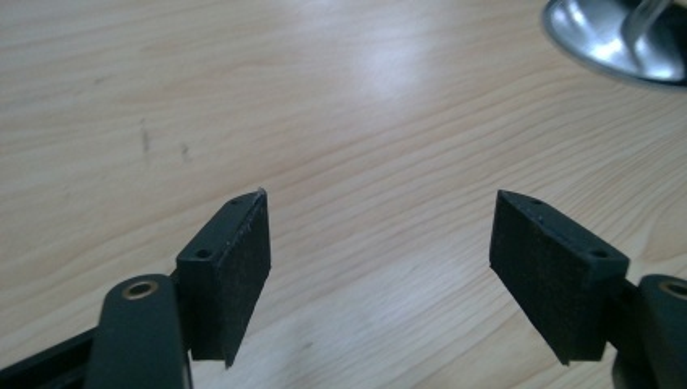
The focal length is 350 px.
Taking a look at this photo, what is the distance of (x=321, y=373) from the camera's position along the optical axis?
0.140m

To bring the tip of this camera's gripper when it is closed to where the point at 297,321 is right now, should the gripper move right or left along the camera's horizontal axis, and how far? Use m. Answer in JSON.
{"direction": "left", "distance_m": 0.030}

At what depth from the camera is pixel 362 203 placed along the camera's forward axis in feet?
0.614

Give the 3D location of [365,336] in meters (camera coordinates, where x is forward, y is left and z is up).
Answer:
(0.148, -0.009, -0.060)

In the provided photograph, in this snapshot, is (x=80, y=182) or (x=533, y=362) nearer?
(x=533, y=362)

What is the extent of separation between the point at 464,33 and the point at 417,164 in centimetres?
15.0

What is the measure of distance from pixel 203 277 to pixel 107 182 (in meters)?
0.164

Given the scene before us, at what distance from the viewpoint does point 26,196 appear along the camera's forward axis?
18.7 cm

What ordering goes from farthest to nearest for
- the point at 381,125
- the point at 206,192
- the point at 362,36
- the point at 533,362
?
the point at 362,36
the point at 381,125
the point at 206,192
the point at 533,362

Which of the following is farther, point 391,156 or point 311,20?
point 311,20

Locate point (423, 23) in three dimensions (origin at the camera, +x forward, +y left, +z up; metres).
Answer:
(0.291, -0.066, 0.142)

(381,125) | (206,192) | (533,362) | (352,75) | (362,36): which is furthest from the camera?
(362,36)

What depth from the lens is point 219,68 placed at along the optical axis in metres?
0.252

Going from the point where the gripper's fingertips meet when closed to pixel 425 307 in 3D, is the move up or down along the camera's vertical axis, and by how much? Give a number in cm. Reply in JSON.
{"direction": "down", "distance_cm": 4.2}

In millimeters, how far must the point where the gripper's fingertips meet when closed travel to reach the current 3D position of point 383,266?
60

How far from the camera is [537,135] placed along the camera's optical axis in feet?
0.716

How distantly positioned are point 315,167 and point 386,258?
2.63 inches

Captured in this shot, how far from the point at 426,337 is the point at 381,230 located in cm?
5.4

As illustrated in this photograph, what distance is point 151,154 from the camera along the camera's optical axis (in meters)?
0.205

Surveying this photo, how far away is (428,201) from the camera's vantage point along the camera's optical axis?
7.41 inches

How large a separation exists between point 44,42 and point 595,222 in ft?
1.296

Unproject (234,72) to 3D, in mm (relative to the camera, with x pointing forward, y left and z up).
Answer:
(250, 78, 88)

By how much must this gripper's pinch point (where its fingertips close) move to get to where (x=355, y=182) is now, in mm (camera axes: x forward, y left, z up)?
(82, 3, 14)

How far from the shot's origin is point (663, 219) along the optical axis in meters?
0.183

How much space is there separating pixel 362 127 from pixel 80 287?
16.8cm

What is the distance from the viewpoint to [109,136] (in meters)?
0.213
